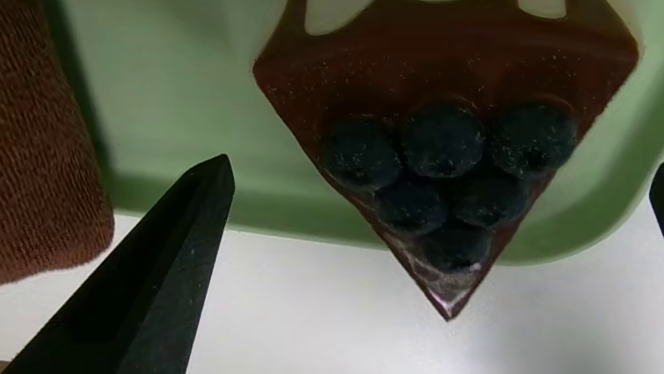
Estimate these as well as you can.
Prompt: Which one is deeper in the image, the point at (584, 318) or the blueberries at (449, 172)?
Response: point at (584, 318)

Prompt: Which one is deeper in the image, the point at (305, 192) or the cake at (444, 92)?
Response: point at (305, 192)

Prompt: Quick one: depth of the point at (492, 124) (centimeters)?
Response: 9.8

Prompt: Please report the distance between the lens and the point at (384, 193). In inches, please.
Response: 4.2

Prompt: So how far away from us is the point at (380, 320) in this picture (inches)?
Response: 8.9

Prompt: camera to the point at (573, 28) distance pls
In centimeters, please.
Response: 9.0

